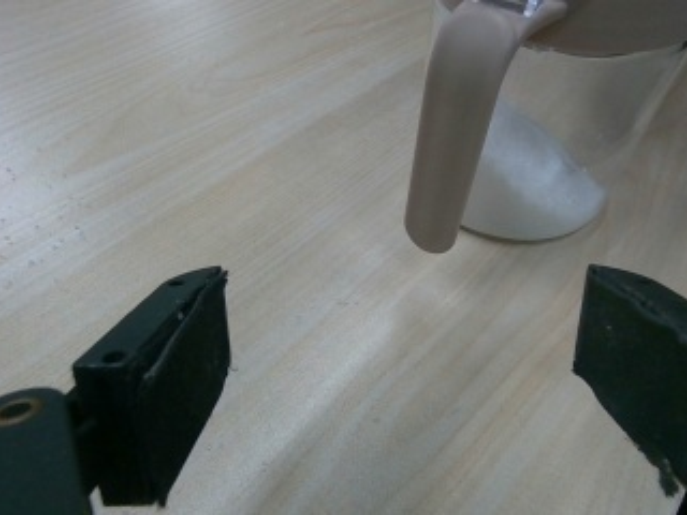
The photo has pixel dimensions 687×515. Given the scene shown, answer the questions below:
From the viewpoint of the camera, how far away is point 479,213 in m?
0.172

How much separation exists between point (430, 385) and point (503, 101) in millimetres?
87

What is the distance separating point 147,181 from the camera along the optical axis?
0.201 m

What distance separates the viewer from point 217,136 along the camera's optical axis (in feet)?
0.722

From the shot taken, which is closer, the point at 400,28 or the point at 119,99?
the point at 119,99

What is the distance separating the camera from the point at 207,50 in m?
0.272

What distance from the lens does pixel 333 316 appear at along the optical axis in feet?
0.515

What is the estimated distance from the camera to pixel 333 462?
12.7 cm

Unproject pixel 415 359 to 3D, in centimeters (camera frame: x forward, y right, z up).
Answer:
(14.6, 2.3, -3.2)

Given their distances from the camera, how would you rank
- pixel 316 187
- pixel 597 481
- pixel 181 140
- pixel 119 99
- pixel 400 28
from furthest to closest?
pixel 400 28 > pixel 119 99 > pixel 181 140 > pixel 316 187 > pixel 597 481

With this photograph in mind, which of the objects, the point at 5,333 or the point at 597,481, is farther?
the point at 5,333

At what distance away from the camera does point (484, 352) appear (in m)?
0.147

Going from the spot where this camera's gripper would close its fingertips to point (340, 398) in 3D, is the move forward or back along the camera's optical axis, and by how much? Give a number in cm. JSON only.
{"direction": "forward", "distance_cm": 2.6}

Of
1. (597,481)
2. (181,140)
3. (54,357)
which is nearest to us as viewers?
(597,481)

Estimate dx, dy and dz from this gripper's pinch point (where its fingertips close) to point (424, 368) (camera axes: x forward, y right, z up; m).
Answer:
(0.031, 0.010, -0.027)

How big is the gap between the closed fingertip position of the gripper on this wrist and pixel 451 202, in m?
0.032

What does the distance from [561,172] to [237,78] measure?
0.177 meters

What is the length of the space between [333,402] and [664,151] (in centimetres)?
19.2

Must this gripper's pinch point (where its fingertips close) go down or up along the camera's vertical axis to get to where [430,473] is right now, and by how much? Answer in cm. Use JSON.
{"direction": "down", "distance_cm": 5.1}

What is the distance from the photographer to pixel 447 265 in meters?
0.170

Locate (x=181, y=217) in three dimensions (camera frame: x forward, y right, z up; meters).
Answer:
(0.187, -0.064, 0.016)

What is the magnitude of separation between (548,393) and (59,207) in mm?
194

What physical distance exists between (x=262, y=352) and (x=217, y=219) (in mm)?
63

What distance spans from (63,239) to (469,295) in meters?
0.152

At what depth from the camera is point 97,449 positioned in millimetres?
66

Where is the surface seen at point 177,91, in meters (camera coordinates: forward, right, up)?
(0.245, -0.086, 0.086)
